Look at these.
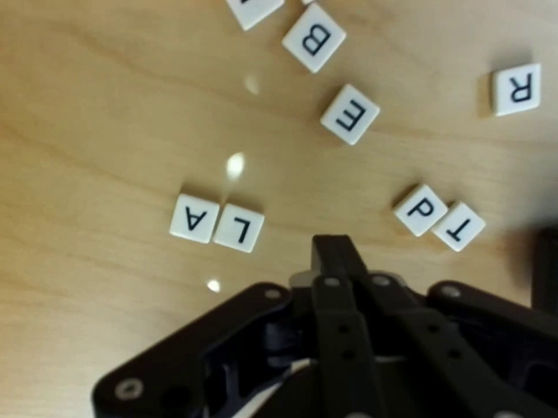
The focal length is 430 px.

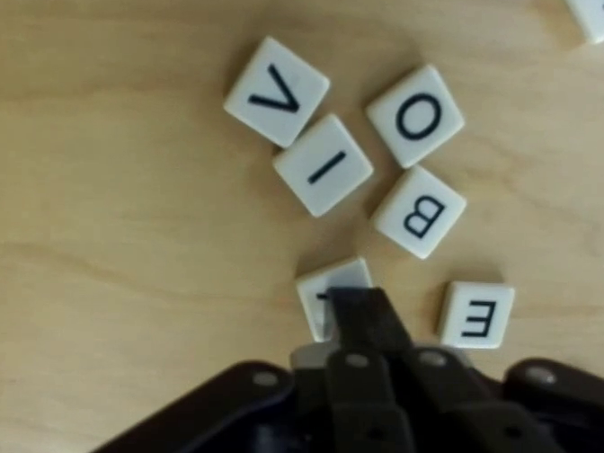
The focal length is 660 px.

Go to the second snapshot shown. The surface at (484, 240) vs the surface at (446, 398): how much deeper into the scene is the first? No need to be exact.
The additional distance from the camera to the surface at (484, 240), beyond the surface at (446, 398), is 7 centimetres.
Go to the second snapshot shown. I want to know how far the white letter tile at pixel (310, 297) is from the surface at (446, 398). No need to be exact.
A string stretched from the white letter tile at pixel (310, 297) to the surface at (446, 398) would measure 6 centimetres.
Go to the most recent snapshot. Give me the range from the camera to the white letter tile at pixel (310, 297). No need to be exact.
The z-distance from the camera to the white letter tile at pixel (310, 297) is 17 centimetres.
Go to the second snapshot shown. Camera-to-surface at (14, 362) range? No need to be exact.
The surface at (14, 362) has a depth from the camera of 16 centimetres.
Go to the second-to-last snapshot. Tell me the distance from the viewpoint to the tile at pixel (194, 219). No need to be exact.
From where the picture was taken, the tile at pixel (194, 219) is about 19 centimetres away.
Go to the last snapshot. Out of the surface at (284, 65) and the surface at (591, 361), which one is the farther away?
Comparing the surface at (591, 361) and the surface at (284, 65), the more distant object is the surface at (591, 361).
